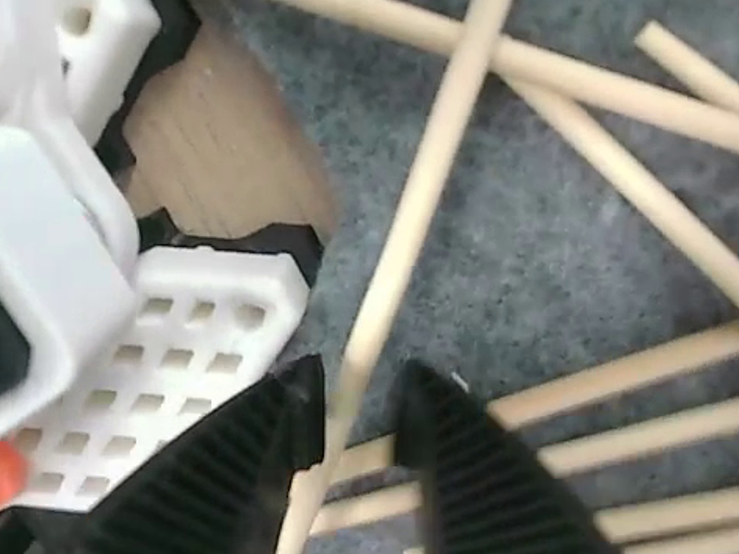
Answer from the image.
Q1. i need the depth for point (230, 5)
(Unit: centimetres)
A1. about 12.4 cm

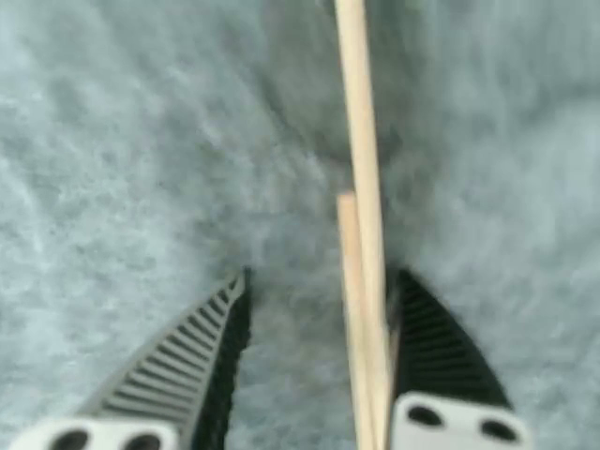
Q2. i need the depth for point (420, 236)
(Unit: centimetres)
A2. about 11.0 cm

